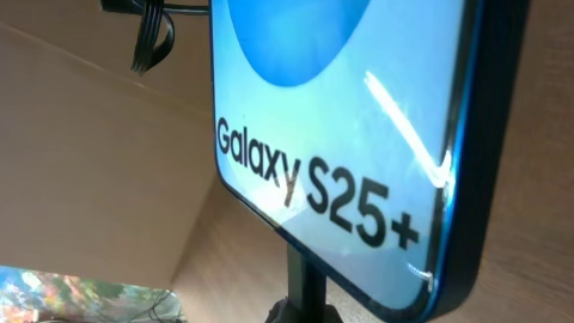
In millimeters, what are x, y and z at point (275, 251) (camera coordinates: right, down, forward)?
(-16, 141, 600)

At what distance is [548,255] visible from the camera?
0.30 m

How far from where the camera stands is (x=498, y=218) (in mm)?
341

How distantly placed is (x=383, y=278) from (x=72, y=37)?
781 mm

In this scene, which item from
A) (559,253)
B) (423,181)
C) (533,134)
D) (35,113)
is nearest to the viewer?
(423,181)

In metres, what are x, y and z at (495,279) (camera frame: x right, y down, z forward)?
(0.185, 0.104, 0.325)

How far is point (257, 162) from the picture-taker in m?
0.08

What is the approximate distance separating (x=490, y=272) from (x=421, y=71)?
0.35 m

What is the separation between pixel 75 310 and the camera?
2288 mm

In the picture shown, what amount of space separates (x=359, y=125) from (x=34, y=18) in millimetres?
780

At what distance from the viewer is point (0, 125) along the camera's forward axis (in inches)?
27.14

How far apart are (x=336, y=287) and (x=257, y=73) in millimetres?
439

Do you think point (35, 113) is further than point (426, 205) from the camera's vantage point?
Yes

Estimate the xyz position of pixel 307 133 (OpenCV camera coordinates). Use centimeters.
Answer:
(0.4, -0.5, 6.4)

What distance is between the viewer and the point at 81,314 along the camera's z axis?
229.6cm

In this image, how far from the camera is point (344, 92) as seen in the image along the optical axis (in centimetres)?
5.5

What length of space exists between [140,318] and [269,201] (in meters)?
2.67

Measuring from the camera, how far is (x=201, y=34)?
781 mm

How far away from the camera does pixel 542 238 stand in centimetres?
30.6

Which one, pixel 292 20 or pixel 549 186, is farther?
pixel 549 186

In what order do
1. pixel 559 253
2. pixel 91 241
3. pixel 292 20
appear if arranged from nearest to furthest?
pixel 292 20 → pixel 559 253 → pixel 91 241

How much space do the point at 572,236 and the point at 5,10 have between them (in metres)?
0.82

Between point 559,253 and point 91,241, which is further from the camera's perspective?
point 91,241
